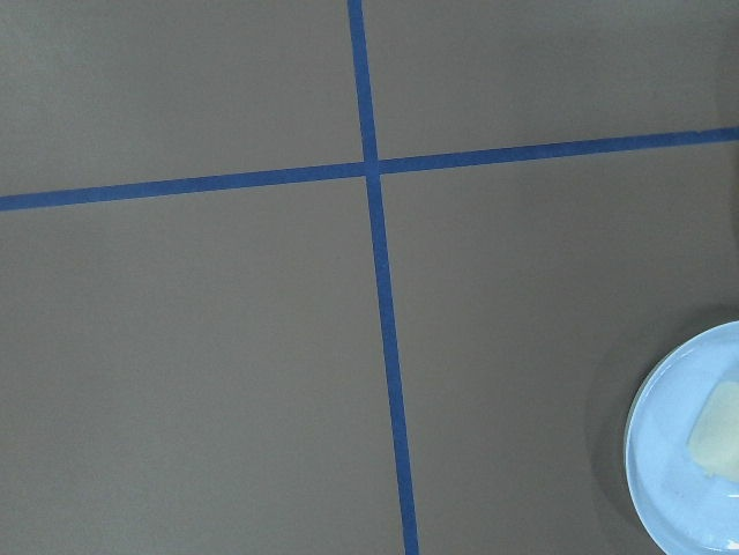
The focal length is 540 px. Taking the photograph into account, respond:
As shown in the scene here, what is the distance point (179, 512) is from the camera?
14.77 inches

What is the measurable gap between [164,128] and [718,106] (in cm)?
39.2

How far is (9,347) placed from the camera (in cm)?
36.9

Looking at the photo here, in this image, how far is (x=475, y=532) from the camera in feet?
1.253

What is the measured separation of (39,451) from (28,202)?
172mm

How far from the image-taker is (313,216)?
374 millimetres

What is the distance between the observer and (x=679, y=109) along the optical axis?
0.381m

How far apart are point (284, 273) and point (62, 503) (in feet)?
0.732

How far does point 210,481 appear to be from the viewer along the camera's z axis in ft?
1.231

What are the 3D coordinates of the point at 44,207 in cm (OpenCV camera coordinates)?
(-22.4, -5.0, 36.8)

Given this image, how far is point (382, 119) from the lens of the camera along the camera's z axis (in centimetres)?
37.4

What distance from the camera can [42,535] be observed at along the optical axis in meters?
0.373

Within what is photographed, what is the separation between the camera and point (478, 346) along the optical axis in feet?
1.244

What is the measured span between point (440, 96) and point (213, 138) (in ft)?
0.528

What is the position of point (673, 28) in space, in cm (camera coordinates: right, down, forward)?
(21.6, -17.9, 37.9)

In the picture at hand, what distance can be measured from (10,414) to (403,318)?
0.921 feet

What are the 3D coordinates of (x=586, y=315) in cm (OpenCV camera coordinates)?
(15.4, 2.5, 38.1)

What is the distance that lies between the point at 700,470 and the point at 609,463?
6.4cm
